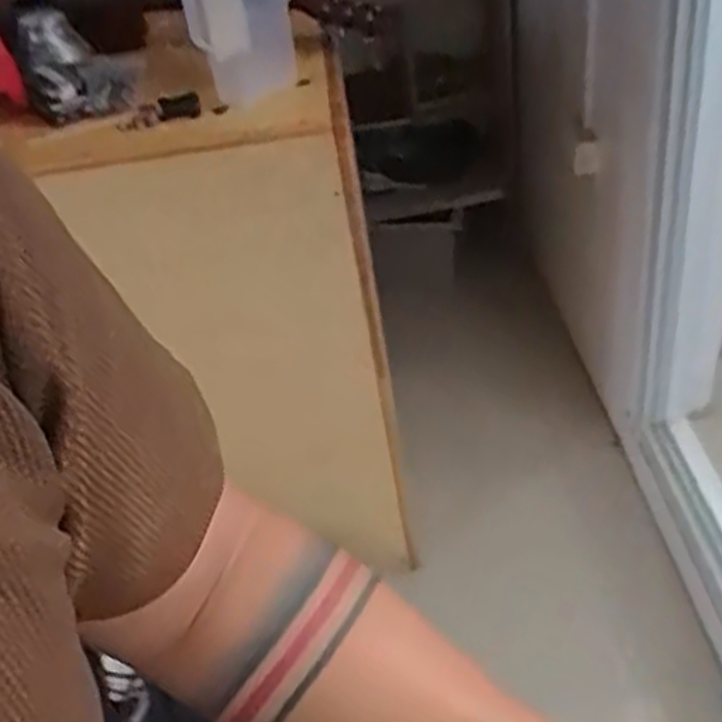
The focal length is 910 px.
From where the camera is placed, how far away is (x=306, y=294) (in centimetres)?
143.6

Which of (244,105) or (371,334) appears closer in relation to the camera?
(244,105)

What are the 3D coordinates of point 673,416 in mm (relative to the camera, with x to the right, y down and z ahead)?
(698, 124, 2001)

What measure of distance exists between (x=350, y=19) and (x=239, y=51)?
194 millimetres

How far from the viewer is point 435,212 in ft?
8.30

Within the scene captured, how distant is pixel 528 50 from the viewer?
6.634 feet

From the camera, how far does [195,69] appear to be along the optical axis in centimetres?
133.3

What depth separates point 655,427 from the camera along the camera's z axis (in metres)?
1.93

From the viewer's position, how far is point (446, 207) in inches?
98.54

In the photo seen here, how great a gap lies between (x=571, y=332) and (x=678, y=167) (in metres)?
0.80

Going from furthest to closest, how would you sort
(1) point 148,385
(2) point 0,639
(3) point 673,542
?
(3) point 673,542, (1) point 148,385, (2) point 0,639

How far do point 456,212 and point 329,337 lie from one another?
3.656 feet

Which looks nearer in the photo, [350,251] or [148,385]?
[148,385]

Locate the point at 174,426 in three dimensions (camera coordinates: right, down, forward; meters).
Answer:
(-0.077, 0.027, 0.378)

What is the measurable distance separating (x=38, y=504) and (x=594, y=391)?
200.6 cm

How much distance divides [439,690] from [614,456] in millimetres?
1713

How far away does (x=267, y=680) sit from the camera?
414mm

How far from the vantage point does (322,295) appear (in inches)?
55.80

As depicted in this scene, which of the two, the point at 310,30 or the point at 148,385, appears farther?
the point at 310,30

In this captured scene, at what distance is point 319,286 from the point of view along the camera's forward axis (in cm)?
141.6

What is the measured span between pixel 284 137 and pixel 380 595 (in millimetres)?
983

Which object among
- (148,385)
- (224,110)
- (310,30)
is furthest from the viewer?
(310,30)

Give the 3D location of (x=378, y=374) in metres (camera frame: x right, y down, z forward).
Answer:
(0.030, 0.023, 1.526)
